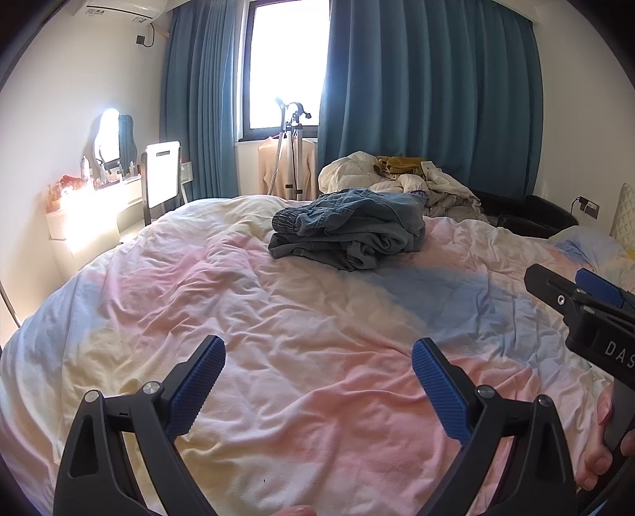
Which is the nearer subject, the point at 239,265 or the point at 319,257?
the point at 239,265

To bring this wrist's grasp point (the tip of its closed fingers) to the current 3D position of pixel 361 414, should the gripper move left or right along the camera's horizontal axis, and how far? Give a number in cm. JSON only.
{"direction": "right", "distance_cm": 4.5}

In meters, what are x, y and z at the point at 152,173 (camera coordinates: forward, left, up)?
(0.992, 0.865, 0.515)

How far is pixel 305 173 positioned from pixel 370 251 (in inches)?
52.01

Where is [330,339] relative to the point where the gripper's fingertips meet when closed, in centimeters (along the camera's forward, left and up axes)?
(17.3, -1.8, -5.2)

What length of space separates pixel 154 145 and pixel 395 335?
135.0 cm

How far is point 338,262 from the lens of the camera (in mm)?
482

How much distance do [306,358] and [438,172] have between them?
4.220ft

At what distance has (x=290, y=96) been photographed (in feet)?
4.89

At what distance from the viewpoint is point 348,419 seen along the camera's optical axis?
205mm

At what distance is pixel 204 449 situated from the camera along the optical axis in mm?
155

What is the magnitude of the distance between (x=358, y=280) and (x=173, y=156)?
1.33 m

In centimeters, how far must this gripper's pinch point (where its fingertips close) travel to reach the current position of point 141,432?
10.0

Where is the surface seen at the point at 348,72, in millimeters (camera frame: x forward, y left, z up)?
(1194, -206, 1303)

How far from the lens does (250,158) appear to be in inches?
65.22

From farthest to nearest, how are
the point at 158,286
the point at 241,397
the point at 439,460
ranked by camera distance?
1. the point at 158,286
2. the point at 241,397
3. the point at 439,460

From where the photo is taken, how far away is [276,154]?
1.46 metres

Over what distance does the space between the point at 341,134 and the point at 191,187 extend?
1231 mm

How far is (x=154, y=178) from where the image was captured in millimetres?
1028

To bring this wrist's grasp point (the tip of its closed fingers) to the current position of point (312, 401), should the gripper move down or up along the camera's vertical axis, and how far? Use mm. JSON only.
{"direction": "down", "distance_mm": 95}

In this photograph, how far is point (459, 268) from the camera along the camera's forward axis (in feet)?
1.58

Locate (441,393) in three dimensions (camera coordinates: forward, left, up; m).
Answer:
(0.079, -0.050, -0.049)

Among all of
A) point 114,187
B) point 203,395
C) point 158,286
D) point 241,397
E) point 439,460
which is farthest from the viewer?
point 114,187

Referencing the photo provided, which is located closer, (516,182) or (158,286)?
(158,286)

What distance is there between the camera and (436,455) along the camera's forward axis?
161 millimetres

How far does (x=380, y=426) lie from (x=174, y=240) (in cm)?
54.3

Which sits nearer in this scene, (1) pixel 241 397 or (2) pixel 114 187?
(1) pixel 241 397
